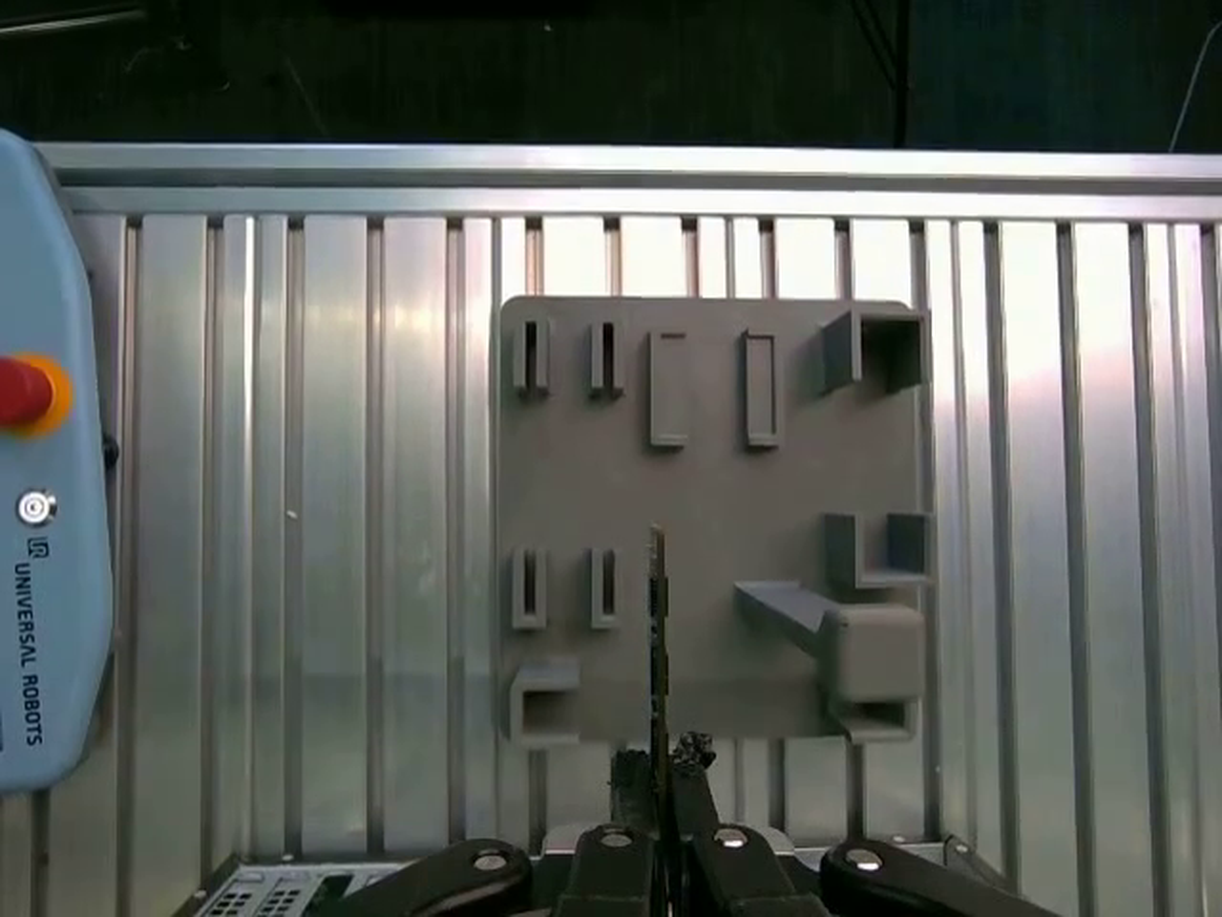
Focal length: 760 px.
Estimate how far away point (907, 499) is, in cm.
37.7
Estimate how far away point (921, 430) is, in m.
0.39
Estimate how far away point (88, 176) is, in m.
0.37
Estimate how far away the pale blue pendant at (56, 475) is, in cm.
34.0
